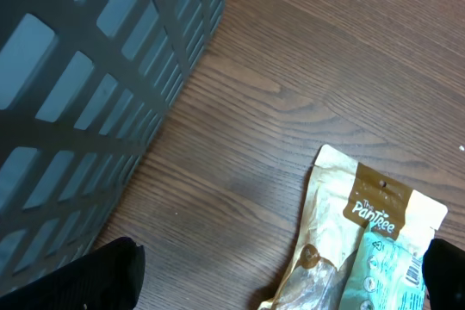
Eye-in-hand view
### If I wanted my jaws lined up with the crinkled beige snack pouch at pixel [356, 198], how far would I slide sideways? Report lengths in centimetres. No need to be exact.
8cm to the right.

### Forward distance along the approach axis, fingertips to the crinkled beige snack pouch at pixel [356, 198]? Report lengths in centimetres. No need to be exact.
16cm.

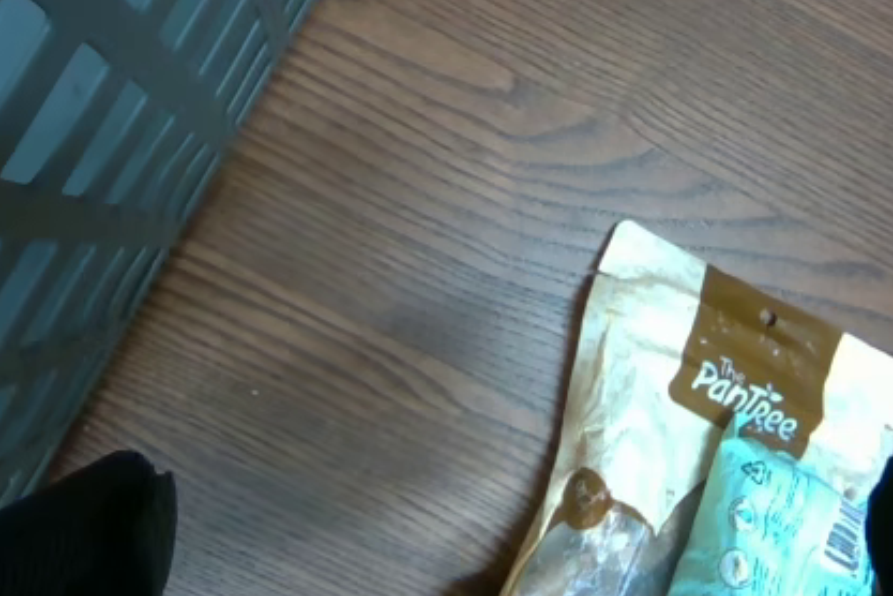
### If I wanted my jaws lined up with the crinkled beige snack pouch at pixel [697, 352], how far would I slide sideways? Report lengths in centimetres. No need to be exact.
8cm to the right.

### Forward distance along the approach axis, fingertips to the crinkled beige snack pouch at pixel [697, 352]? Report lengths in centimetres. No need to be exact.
16cm.

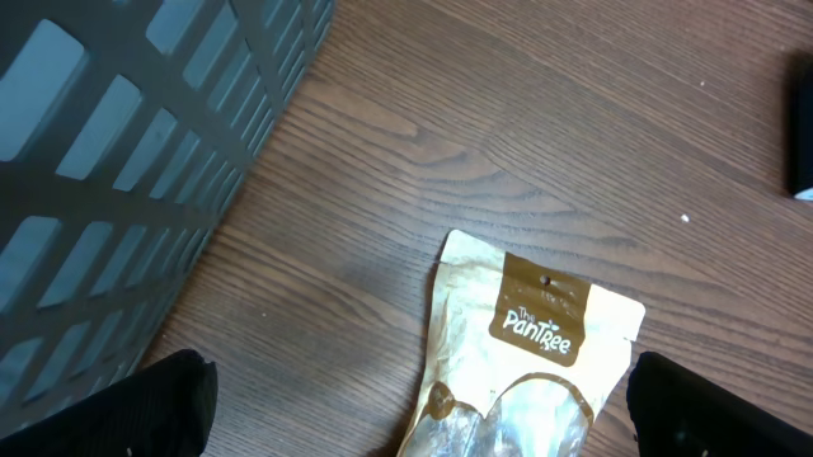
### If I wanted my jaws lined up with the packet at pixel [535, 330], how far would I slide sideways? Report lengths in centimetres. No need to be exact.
9cm to the right.

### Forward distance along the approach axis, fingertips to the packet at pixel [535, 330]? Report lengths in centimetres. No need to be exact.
15cm.

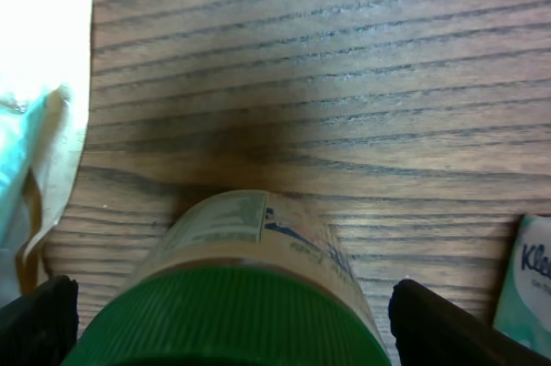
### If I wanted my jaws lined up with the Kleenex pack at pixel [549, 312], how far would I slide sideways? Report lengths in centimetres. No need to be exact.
8cm to the right.

